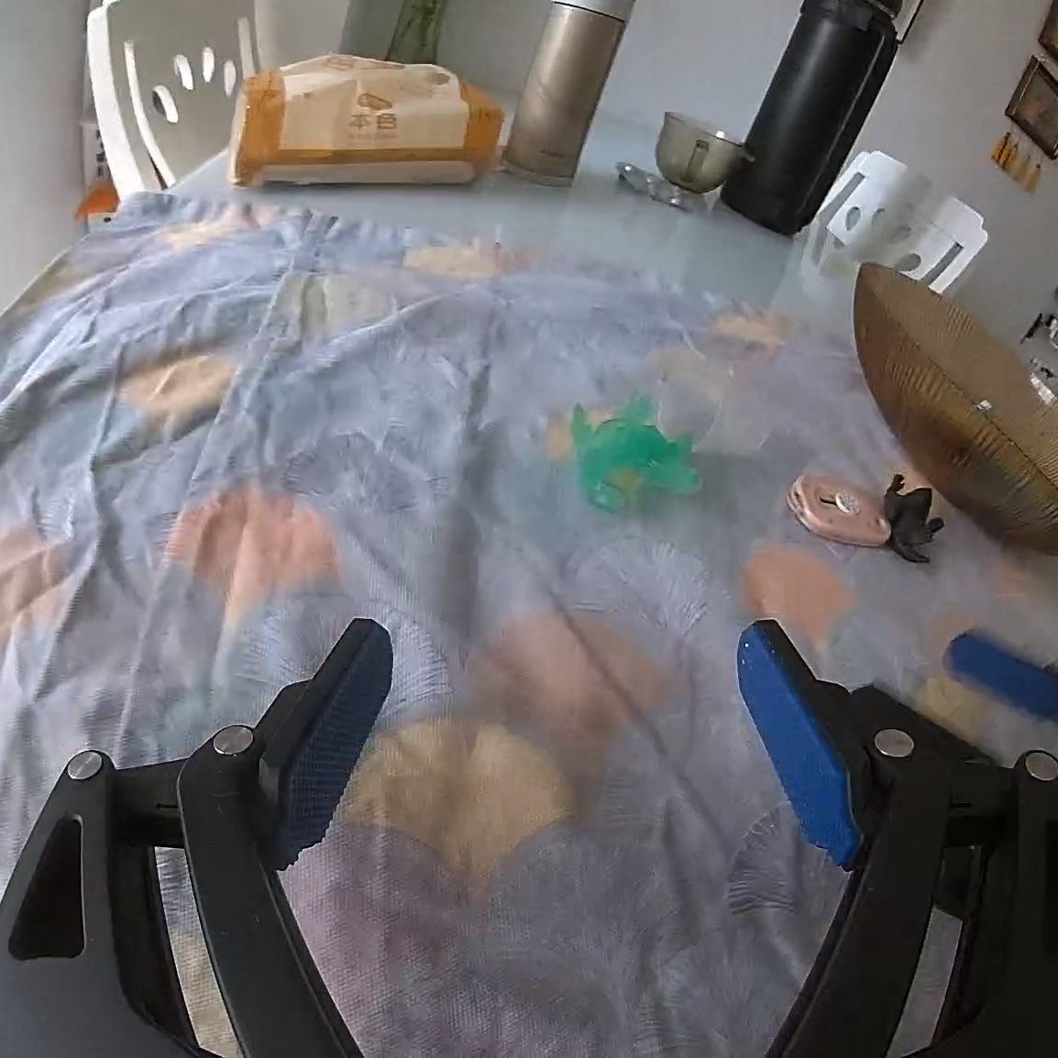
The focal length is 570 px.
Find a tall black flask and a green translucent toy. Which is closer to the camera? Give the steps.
Tall black flask: at (832, 71), depth ≈ 44.0 cm
Green translucent toy: at (623, 456), depth ≈ 20.2 cm
Compare the depths: 20.2 < 44.0
Answer: green translucent toy
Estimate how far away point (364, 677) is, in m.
0.10
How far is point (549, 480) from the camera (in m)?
0.20
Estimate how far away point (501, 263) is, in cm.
30.4
